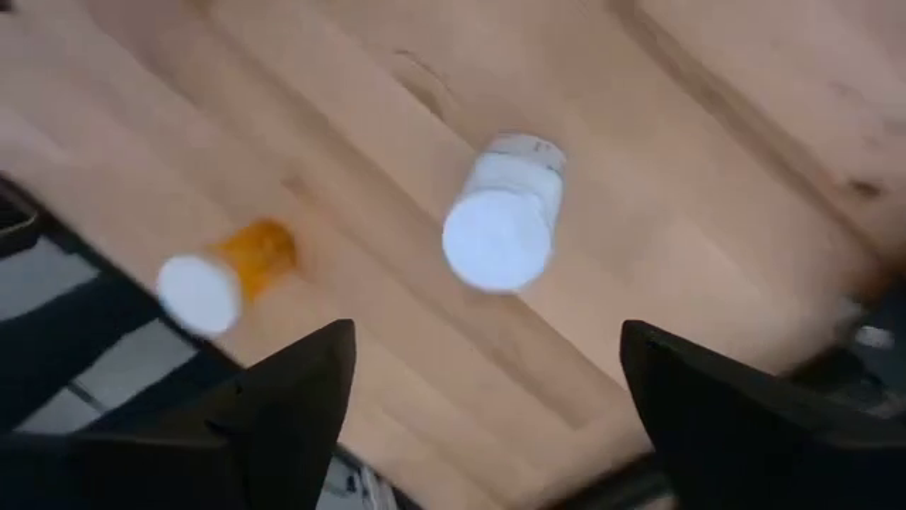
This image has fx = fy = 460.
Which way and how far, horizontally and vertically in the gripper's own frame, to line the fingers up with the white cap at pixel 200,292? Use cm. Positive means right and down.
(-13.5, 4.1)

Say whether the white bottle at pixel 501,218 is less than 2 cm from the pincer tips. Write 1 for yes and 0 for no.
0

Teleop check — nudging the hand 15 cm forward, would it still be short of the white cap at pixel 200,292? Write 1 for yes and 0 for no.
0

